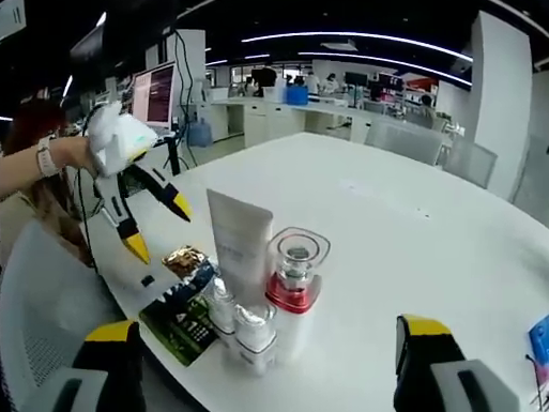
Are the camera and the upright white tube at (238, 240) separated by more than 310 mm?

nope

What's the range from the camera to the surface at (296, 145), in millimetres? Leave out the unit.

970

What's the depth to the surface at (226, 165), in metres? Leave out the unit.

0.742

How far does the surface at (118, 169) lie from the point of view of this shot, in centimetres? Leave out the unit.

20.8

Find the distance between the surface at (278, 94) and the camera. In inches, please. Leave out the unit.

108.2

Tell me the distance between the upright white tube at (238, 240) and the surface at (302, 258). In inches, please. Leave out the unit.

1.9

